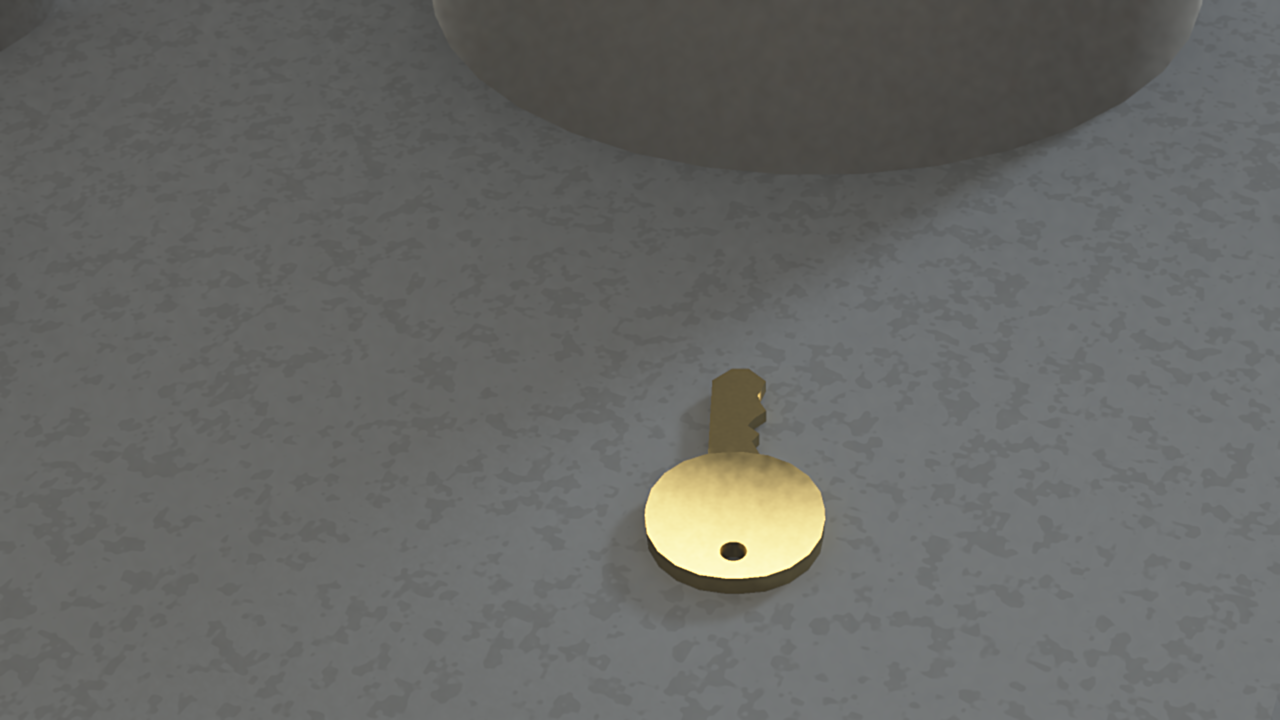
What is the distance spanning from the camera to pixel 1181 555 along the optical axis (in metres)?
0.268

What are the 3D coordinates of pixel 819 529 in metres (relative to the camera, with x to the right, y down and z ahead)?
(0.026, 0.024, 0.270)

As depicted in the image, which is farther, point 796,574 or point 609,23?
point 609,23

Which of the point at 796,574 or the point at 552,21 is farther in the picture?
the point at 552,21

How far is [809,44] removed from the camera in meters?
0.326

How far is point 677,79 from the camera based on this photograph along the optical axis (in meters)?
0.337

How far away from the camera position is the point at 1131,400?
294 millimetres

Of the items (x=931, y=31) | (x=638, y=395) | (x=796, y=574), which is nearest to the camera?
(x=796, y=574)

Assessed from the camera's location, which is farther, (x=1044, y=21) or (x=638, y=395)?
(x=1044, y=21)

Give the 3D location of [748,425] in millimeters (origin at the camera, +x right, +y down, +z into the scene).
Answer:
(17, 10, 289)

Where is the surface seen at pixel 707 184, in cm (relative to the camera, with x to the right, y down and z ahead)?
(1.2, -3.2, 34.4)

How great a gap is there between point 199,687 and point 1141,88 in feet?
0.700

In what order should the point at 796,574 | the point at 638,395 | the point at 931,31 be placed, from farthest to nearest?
the point at 931,31, the point at 638,395, the point at 796,574

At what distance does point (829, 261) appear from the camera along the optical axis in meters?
0.324

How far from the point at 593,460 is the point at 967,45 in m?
0.105

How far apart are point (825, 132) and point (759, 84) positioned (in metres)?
0.015

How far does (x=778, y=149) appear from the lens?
0.342m

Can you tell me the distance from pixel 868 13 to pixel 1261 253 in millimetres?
79

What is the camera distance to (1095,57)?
345mm

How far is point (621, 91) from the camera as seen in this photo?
345 millimetres

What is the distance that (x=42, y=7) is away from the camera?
39.9 cm

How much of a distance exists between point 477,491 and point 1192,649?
10.5 centimetres

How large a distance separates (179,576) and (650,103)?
12.6 centimetres
